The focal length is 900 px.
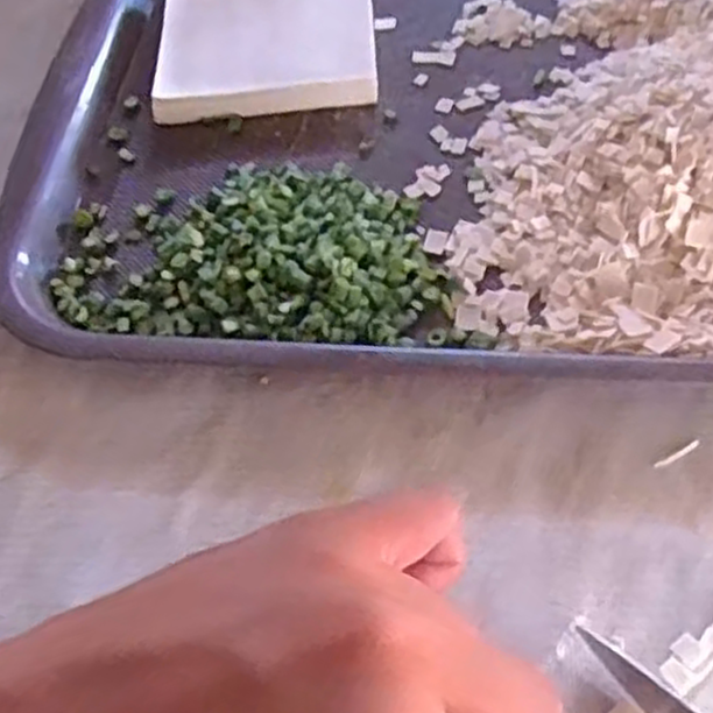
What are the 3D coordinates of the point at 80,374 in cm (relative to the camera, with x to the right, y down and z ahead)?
(-10.5, 0.7, 34.8)

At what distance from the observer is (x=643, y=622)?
0.271 meters

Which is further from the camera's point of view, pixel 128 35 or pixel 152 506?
pixel 128 35

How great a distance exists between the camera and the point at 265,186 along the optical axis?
0.373 metres

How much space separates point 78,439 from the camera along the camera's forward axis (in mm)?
331

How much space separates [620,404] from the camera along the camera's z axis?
1.033ft

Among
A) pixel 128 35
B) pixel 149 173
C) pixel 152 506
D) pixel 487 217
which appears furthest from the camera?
pixel 128 35

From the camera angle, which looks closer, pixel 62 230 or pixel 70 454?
pixel 70 454

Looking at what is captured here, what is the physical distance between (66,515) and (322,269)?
125 mm

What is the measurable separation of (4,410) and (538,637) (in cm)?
20.8

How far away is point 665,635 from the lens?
0.267 metres

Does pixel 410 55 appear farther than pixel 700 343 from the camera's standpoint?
Yes

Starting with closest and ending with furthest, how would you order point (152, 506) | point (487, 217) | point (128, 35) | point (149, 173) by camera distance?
point (152, 506) → point (487, 217) → point (149, 173) → point (128, 35)

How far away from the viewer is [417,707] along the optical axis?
0.588 ft

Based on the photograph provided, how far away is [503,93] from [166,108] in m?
0.151

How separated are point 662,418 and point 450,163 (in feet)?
0.462

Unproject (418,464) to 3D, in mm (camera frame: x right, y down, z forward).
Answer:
(21, 37, 308)

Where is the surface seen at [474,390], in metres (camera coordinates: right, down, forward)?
(0.043, 0.012, 0.324)

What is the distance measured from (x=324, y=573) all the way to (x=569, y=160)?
0.727ft

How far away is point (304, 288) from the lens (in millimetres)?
335

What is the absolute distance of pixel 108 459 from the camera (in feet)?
1.064

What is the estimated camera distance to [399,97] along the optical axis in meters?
0.407

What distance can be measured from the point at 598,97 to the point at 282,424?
0.197m
